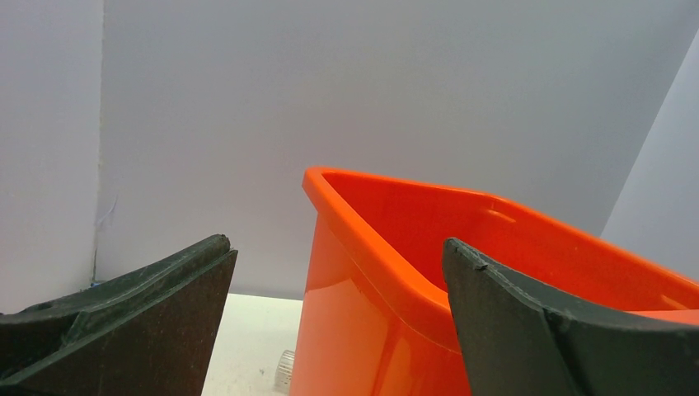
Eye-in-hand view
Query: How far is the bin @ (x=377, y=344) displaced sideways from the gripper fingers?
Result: Right: 0.024 m
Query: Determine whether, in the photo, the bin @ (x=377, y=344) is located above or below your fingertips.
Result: Below
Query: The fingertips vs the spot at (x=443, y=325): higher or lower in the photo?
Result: Higher
